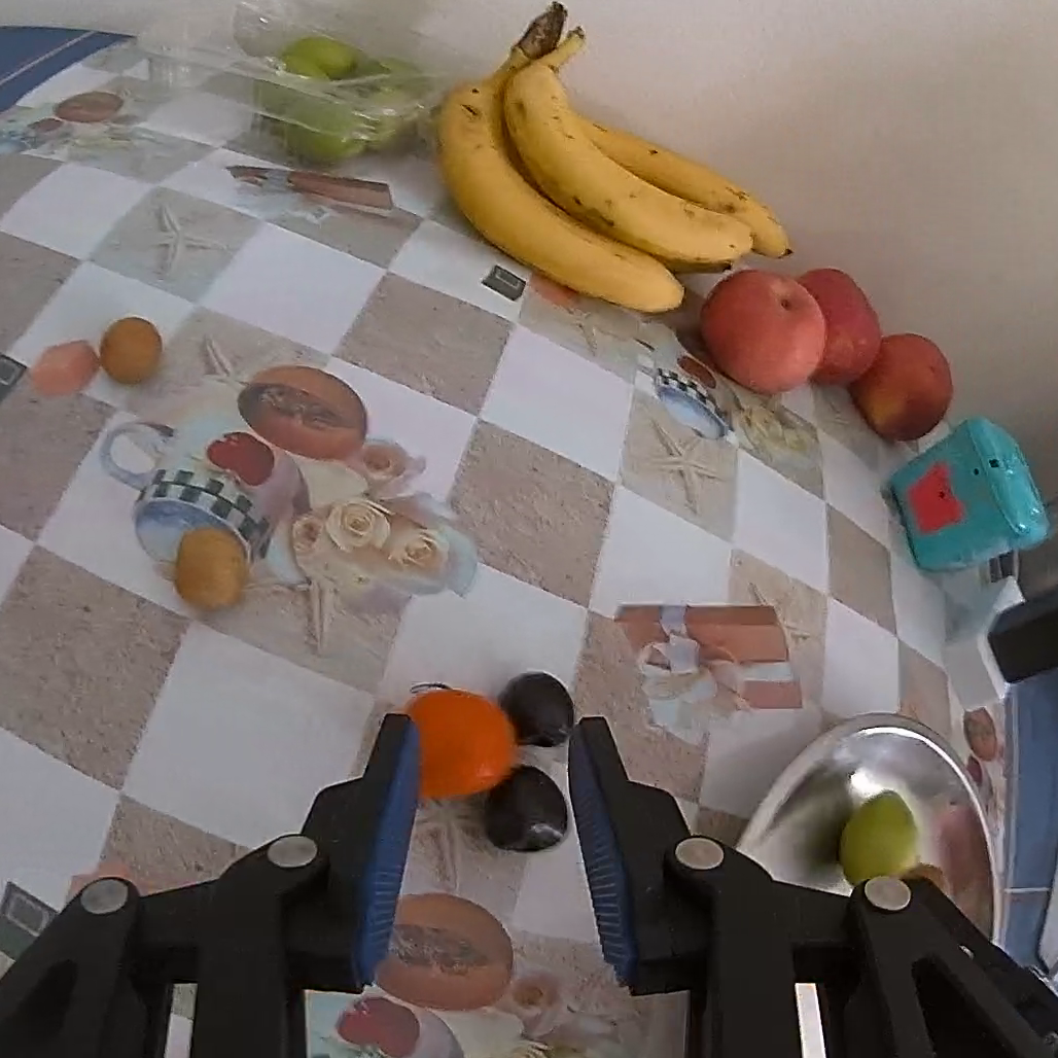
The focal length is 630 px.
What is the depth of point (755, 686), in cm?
25.6
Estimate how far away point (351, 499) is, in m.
0.226
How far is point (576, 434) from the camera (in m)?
0.271
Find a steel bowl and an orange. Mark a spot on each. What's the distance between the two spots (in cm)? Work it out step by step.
Steel bowl: at (875, 753), depth ≈ 24.4 cm
Orange: at (468, 744), depth ≈ 17.6 cm
Difference in the image plane ≈ 18.8 cm
Depth difference = 24.4 − 17.6 = 6.8 cm
Total distance = √(difference in the image plane² + depth difference²) = √(18.8² + 6.8²) = 20.0 cm
